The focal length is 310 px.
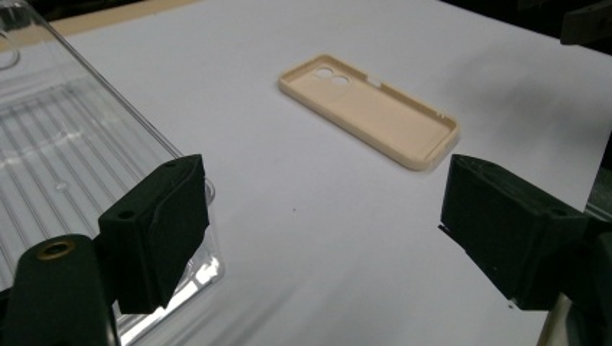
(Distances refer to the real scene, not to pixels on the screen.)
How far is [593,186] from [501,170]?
25.9cm

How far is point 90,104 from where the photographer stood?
27.5 centimetres

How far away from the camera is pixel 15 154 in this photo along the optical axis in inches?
9.01

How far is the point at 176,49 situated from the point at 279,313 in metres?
0.31

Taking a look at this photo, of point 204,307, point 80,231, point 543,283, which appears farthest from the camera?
point 80,231

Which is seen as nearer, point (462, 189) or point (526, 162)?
point (462, 189)

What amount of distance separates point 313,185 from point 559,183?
0.21m

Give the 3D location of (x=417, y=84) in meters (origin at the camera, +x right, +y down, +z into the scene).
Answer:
(0.125, -0.099, 0.348)

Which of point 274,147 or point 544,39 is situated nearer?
point 274,147

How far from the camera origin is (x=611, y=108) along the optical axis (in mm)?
348

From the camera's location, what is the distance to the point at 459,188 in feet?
0.30

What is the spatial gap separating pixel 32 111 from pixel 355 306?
0.30m

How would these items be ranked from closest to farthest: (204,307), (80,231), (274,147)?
(204,307) < (80,231) < (274,147)

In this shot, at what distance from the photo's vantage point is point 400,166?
0.853ft

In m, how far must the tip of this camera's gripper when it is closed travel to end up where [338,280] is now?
0.10

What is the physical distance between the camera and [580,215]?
67mm

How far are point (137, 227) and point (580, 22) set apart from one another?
0.29 metres

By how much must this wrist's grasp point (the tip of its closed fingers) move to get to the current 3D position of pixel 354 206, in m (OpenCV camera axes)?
(0.025, 0.023, 0.116)

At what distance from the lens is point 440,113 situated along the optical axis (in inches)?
11.82

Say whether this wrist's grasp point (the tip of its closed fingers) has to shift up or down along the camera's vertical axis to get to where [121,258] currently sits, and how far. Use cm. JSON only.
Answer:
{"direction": "down", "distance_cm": 1.7}

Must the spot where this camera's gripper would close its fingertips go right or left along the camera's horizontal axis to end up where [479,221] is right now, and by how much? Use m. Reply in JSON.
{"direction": "right", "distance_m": 0.038}

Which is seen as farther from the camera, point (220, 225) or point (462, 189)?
point (220, 225)

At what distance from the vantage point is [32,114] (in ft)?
0.85

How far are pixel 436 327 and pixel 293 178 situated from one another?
0.441 feet

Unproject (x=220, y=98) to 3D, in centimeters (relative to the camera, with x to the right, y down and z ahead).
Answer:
(-8.1, -7.1, 29.7)

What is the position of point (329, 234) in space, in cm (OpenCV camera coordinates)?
(1.6, 4.1, 21.0)

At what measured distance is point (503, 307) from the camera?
187mm
